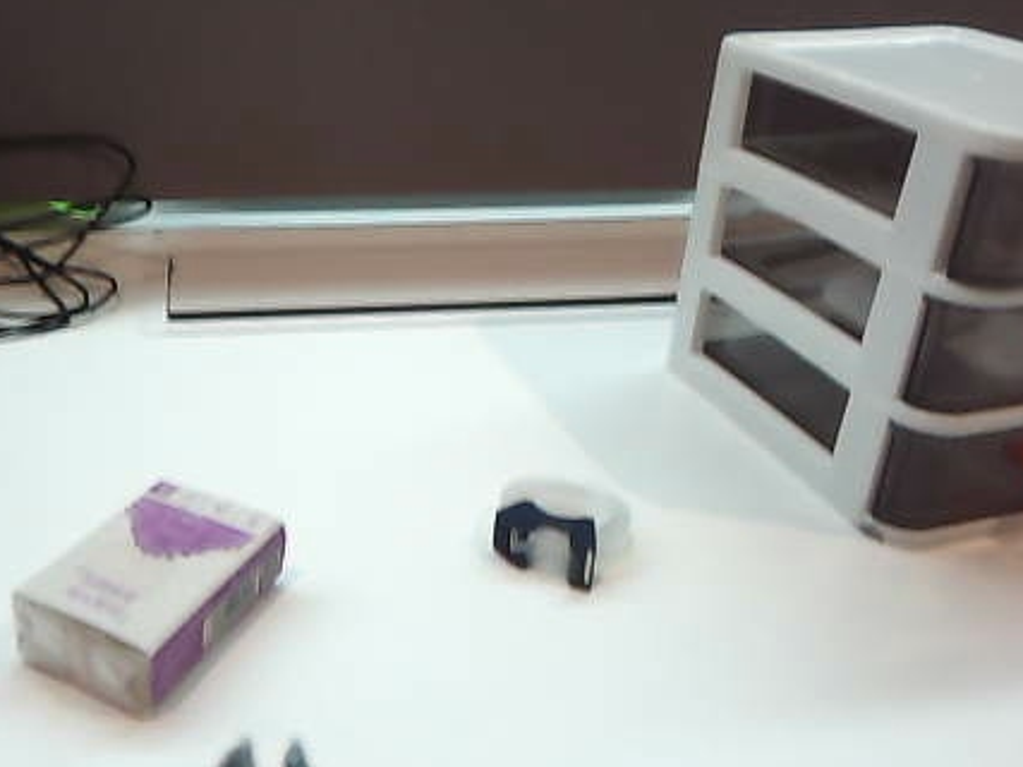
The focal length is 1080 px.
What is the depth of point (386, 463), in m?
0.456
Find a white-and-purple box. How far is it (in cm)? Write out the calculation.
Position in the image: (123, 617)
Edges: (58, 677), (231, 504)
Apparent size = √((231 - 58)² + (677 - 504)²) = 245 px
Physical size ≈ 7.8 cm
Distance from the camera = focal length × physical size / apparent size = 1080 × 7.8 / 245 = 34.4 cm
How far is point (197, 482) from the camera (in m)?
0.439
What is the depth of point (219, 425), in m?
0.479
